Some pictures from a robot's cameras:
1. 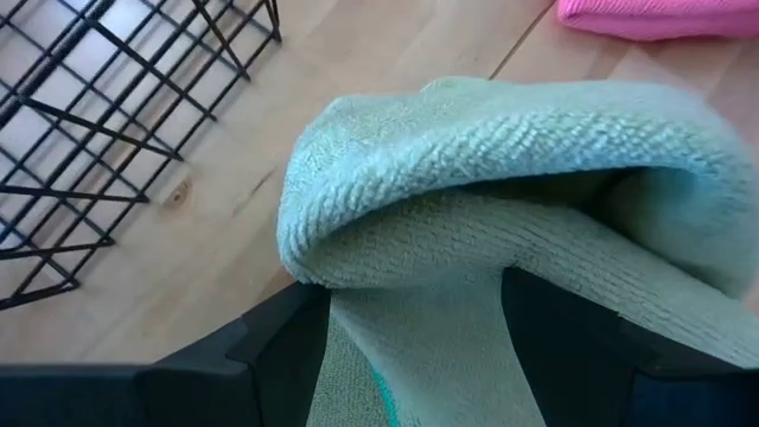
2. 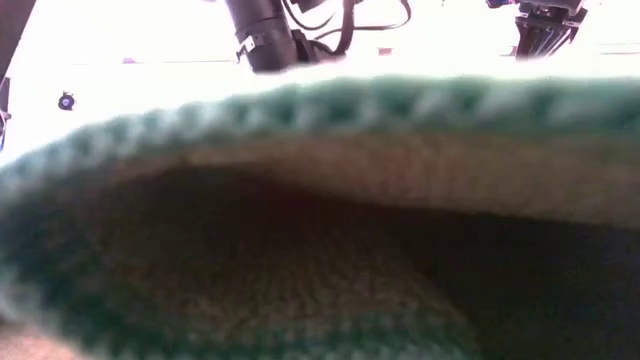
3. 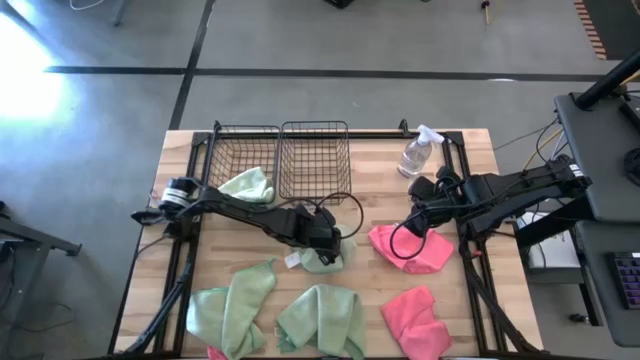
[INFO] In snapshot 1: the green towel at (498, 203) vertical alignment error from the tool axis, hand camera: 2.6 cm up
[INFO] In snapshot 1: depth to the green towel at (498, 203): 9.5 cm
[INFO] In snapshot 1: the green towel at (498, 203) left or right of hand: right
